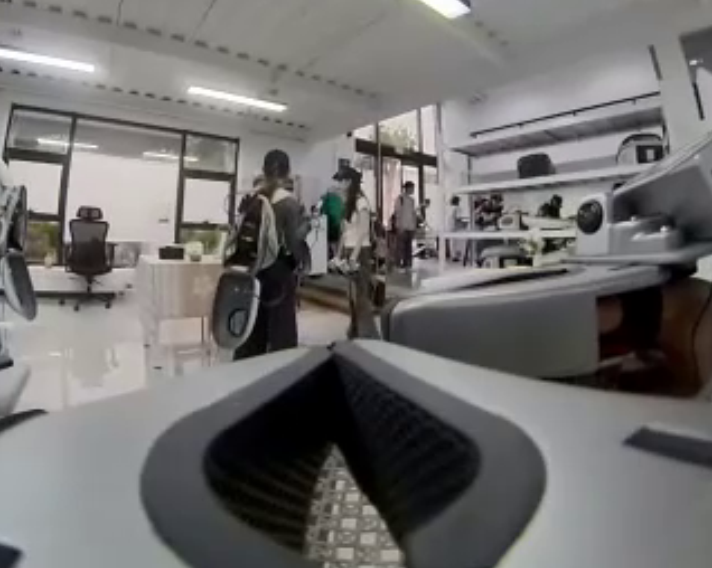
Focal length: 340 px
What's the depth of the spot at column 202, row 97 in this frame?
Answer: About 10.6 feet
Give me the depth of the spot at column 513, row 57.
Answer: About 8.2 feet
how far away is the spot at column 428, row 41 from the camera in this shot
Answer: About 7.7 feet
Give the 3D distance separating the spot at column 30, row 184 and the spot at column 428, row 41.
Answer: About 14.2 feet
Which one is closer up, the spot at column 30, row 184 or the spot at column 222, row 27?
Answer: The spot at column 222, row 27
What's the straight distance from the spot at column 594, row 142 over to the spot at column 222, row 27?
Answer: About 10.6 feet
